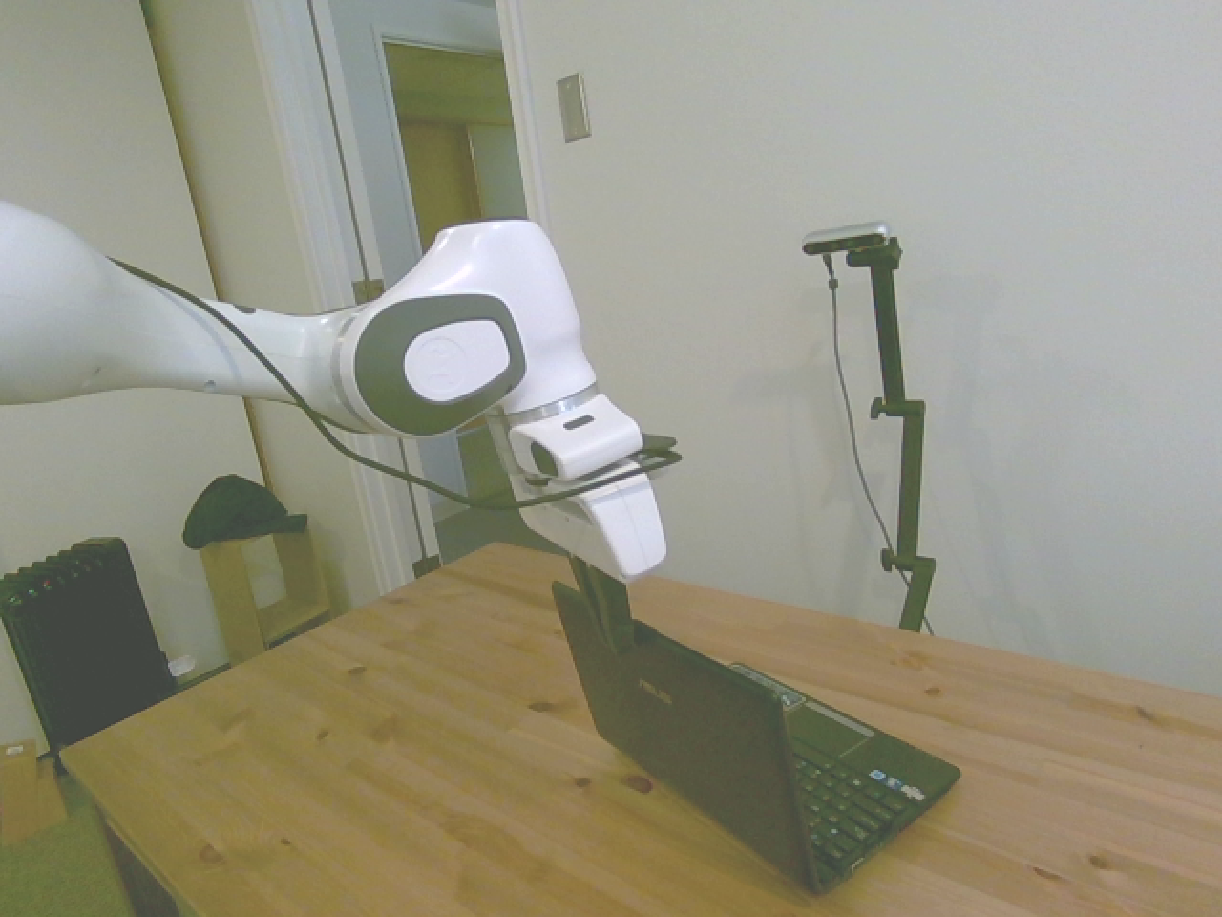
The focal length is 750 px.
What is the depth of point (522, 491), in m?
0.641
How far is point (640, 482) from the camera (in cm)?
50.4
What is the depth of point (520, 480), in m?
0.641
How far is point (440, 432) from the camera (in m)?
0.480
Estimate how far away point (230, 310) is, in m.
0.503
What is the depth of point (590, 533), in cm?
52.9
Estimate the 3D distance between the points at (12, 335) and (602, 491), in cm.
31.7
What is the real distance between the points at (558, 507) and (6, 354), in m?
0.338
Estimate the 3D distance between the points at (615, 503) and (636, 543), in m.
0.031
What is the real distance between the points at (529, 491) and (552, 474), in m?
0.122
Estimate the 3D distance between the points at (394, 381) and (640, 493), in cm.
17.3
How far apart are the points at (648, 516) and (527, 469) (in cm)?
9.4
